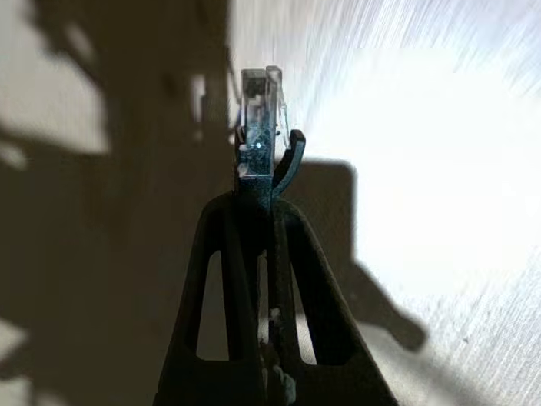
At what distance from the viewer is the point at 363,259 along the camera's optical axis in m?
0.191

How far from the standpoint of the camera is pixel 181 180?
0.649ft

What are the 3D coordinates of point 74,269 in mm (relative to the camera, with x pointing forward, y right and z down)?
(211, -87, 29)

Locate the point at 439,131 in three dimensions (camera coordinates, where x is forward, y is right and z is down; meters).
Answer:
(0.183, 0.058, -0.024)

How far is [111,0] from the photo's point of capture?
0.187m

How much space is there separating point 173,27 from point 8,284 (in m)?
0.135

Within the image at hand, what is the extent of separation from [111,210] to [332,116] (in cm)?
9.7

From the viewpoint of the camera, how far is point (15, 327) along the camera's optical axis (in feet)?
0.716

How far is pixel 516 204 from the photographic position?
18.4 cm

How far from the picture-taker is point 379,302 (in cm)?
19.4

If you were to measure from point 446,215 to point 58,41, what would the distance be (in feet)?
0.527

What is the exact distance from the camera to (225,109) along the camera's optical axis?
0.624 feet

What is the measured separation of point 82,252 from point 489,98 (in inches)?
6.57

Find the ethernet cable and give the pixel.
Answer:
(260, 124)

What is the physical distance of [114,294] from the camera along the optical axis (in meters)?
0.211
